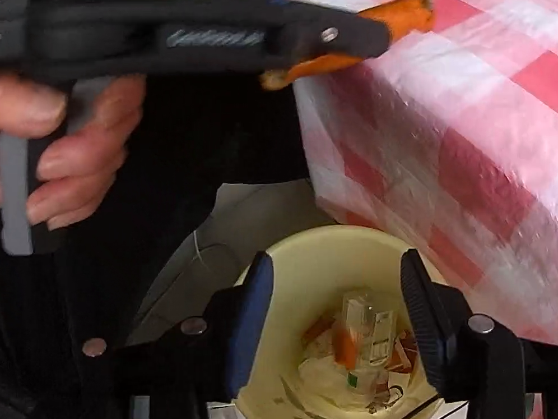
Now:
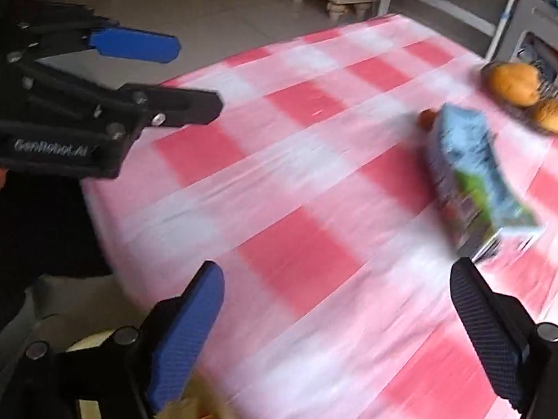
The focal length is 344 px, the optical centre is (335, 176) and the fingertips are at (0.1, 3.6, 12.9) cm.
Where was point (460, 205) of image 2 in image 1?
out of view
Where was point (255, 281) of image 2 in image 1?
[540, 103]
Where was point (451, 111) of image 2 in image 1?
out of view
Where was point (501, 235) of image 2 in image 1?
out of view
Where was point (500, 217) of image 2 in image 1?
out of view
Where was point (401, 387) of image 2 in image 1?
out of view
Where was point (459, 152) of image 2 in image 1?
out of view
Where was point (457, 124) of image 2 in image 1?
out of view
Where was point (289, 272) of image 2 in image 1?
out of view
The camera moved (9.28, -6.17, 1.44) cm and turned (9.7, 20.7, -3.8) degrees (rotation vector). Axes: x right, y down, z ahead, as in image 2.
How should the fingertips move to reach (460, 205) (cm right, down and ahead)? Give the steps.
Same point in image 1: out of view, so can't triangulate
Estimated depth ≈ 21.3 cm
Right of the camera ≈ 8.1 cm
Down from the camera ≈ 1.9 cm
From the fingertips = (right, down, depth) − fingertips = (8.1, 1.9, 21.3) − (0.1, 3.6, 12.9) = (8.0, -1.7, 8.4) cm
Would the fingertips close on that exact spot? no
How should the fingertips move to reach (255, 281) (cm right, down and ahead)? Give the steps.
Same point in image 1: (540, 103)
Lens distortion: too large to triangulate
Estimated depth ≈ 18.0 cm
Right of the camera ≈ -4.4 cm
Down from the camera ≈ 5.8 cm
From the fingertips = (right, down, depth) − fingertips = (-4.4, 5.8, 18.0) − (0.1, 3.6, 12.9) = (-4.5, 2.2, 5.1) cm
Would the fingertips close on that exact spot? no
